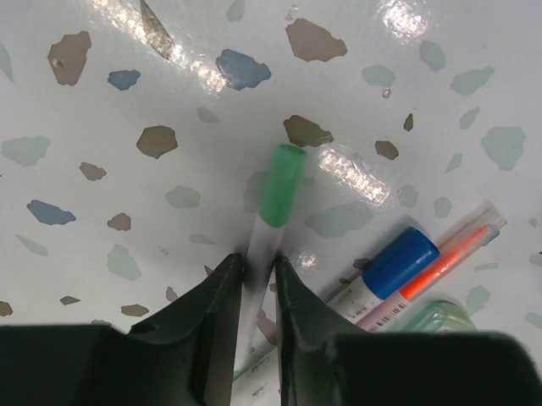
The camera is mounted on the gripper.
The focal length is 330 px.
From where this photo was taken, how far away is the orange pen at [449, 252]?
Answer:
0.146 m
Compare the depth of the green pen at [280, 190] and the pale green tube at [440, 317]. Which is farther?
Answer:
the pale green tube
I want the depth gap: how far behind the spot at [248, 41] is the spot at [225, 205]?
Answer:
0.028 m
Depth to the blue-capped pen at [396, 264], please.
Answer:
0.138 m
Tell me which of the spot at [304, 326] and the spot at [252, 190] is more distant from the lens.
Answer:
the spot at [252, 190]
Is the gap between the camera and the spot at [310, 66] smaller than 0.087 m? True or false?
Answer:
false
Let me check the distance from the green pen at [280, 190] to the spot at [205, 338].
Answer:
0.071 m
Quick one: depth of the spot at [205, 338]?
Answer:
0.065 m
